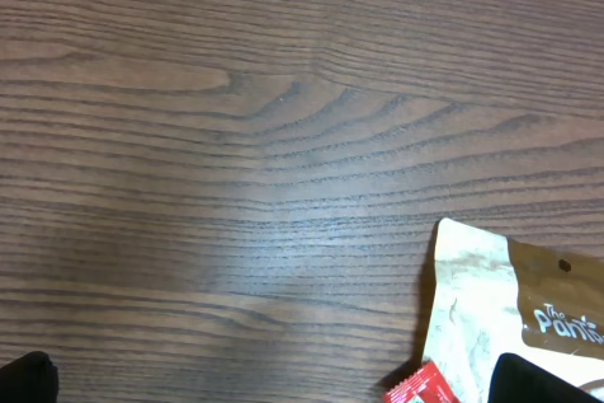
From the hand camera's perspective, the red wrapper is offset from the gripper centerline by 0.101 meters down.
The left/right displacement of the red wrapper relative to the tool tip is 0.081 meters to the right.
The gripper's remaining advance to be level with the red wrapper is 0.081 meters.
